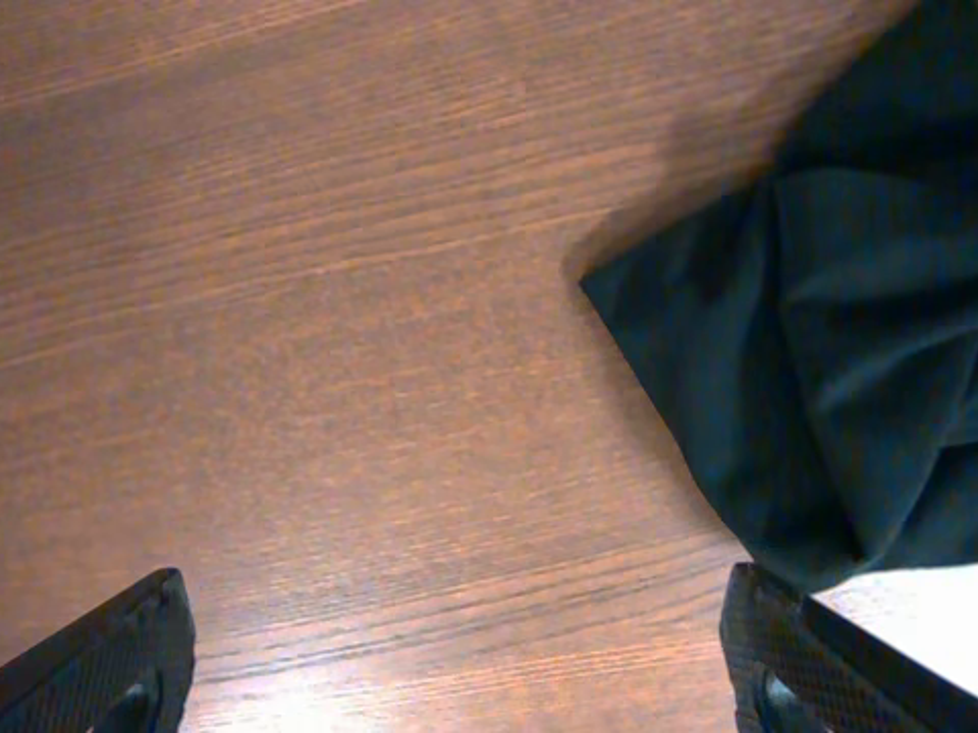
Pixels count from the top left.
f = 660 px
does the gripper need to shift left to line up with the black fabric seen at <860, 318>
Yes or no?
No.
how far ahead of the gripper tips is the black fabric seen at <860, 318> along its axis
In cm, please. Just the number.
13.5
